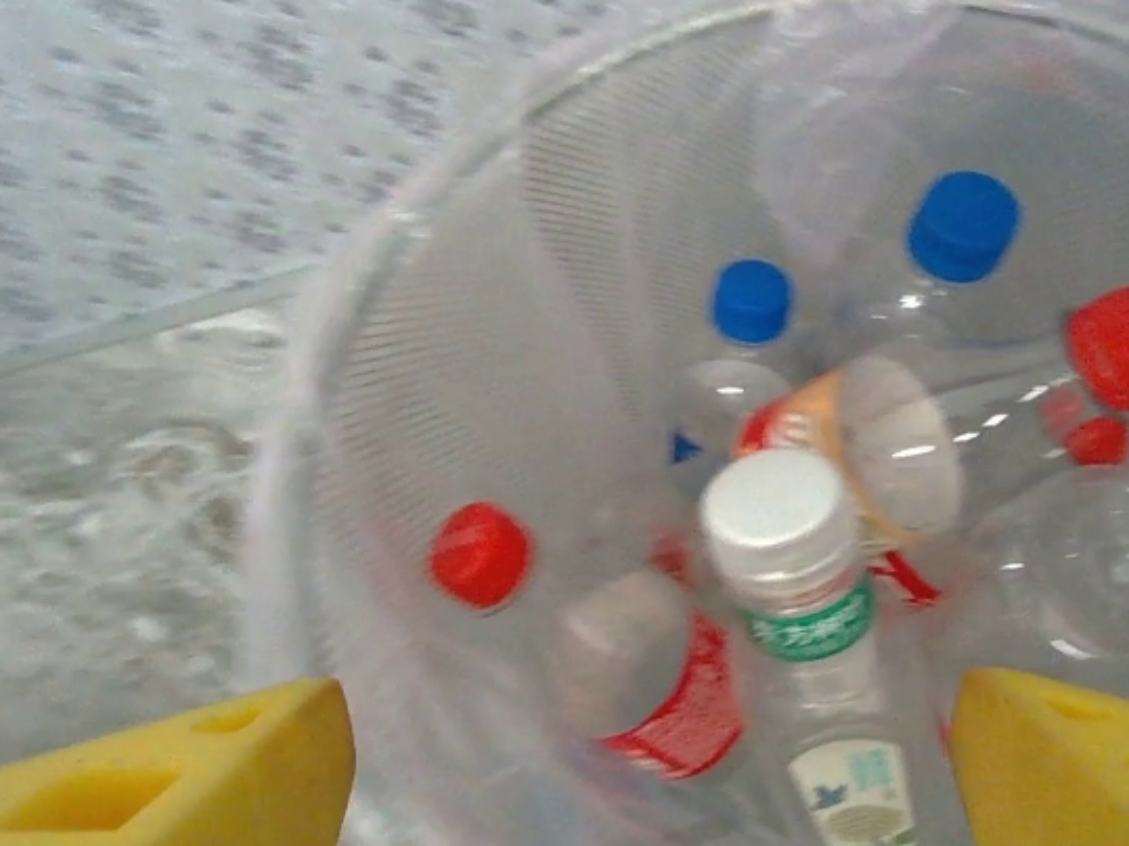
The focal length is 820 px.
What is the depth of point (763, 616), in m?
0.224
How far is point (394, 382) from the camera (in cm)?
23.8
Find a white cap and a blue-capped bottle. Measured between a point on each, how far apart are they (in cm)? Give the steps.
White cap: pixel (778, 509), depth ≈ 21.4 cm
Blue-capped bottle: pixel (960, 204), depth ≈ 24.9 cm
Difference in the image plane ≈ 10.8 cm
Depth difference = 24.9 - 21.4 = 3.5 cm
Distance = sqrt(difference in the image plane^2 + depth difference^2) = sqrt(10.8^2 + 3.5^2) = 11.4 cm
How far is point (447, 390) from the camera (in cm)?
25.3
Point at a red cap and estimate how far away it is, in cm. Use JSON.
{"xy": [1127, 340], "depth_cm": 20.6}
